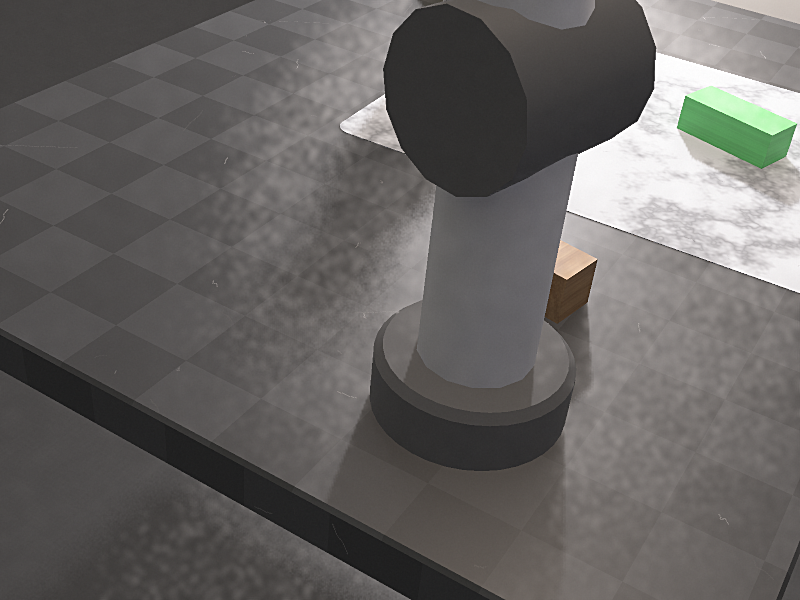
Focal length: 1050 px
Along the camera's viewing axis, the block @ x=736, y=126 is 726 mm out.
From the viewpoint of this photo, the spot at pixel x=258, y=142 is 695 mm away.
Weighing the spot at pixel x=521, y=230 against the spot at pixel x=91, y=127 for camera distance, the nearer is the spot at pixel x=521, y=230.
The camera depth at the spot at pixel x=577, y=230 is 639 mm.
The offset in depth of the spot at pixel x=755, y=18 relative to the spot at pixel x=647, y=166 is 253 mm.
